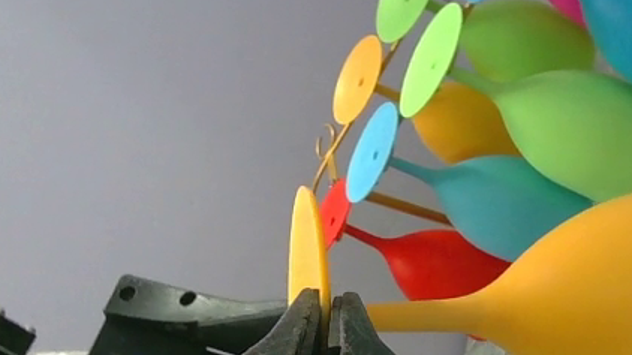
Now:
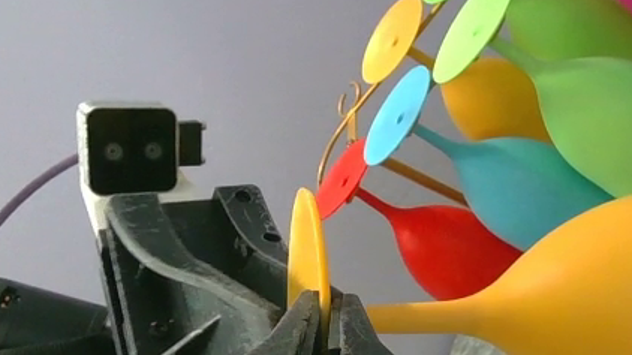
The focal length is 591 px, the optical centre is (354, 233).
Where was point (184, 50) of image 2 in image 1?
[159, 115]
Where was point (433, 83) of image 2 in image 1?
[401, 117]
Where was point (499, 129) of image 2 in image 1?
[471, 150]
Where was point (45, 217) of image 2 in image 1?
[43, 297]
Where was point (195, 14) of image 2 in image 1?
[165, 80]
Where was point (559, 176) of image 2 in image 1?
[535, 187]
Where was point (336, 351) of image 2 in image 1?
on the gripper
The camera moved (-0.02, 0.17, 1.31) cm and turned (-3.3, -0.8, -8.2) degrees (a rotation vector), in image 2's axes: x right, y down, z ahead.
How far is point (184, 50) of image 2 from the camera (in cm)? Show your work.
In image 1: (159, 115)
Lens distortion: small
With the camera's turn undone = (159, 115) rotated by (3.3, 0.8, 8.2) degrees = (187, 53)
Disparity in x = 187 - 184 = 3 px, too small to triangulate
Depth by eye ~ 72.2 cm
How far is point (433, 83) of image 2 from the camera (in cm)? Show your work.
In image 1: (401, 117)
Lens distortion: small
With the camera's turn undone = (401, 117) rotated by (3.3, 0.8, 8.2) degrees = (429, 90)
Disparity in y = 90 - 83 = 7 px, too small to triangulate
Depth by eye ~ 37.6 cm
